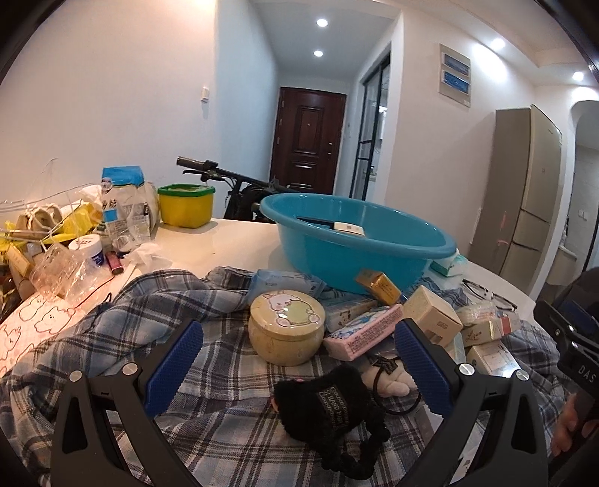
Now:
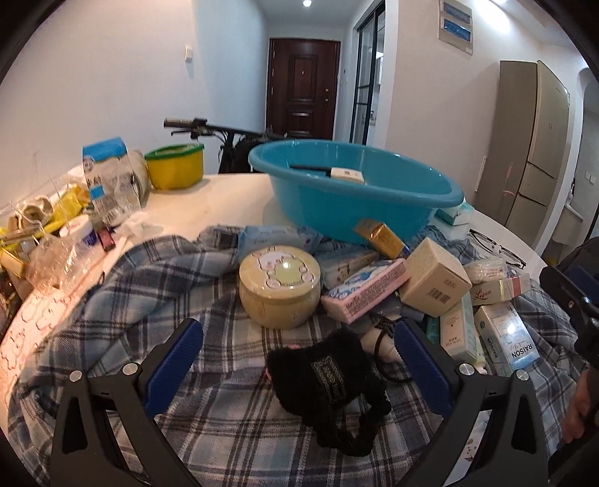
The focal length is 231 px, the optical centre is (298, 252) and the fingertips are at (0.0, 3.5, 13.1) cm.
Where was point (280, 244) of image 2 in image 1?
[288, 289]
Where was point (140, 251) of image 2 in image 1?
[149, 280]
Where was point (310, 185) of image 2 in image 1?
[314, 235]
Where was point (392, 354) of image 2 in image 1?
[389, 389]
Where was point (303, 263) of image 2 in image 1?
[309, 306]
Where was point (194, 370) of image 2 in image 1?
[201, 395]
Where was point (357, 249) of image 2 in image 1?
[357, 297]
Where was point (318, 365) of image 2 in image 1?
[323, 394]
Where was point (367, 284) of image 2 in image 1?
[367, 326]
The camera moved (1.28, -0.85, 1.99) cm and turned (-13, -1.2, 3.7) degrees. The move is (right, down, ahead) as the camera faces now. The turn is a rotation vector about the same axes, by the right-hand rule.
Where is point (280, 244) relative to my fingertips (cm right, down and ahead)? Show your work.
In image 1: (288, 289)
Lens distortion: too large to triangulate
Depth by eye ≈ 21.9 cm
Right of the camera = (x - centre x) · depth / focal length = (280 - 298) · 21.9 / 231 = -1.7 cm
Down from the camera = (y - centre y) · depth / focal length = (244 - 252) · 21.9 / 231 = -0.8 cm
Offset = (right, down, depth) - fingertips = (-1.7, -0.8, 21.9) - (0.0, 3.5, 13.1) = (-1.7, -4.3, 8.8) cm
Between the fingers? no
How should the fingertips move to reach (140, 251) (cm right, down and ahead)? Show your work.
In image 1: (149, 280)
Lens distortion: too large to triangulate
Depth by eye ≈ 24.1 cm
Right of the camera ≈ -20.0 cm
Down from the camera ≈ -0.1 cm
Offset = (right, down, depth) - fingertips = (-20.0, -0.1, 24.1) - (0.0, 3.5, 13.1) = (-20.0, -3.6, 11.0) cm
Between the fingers? no
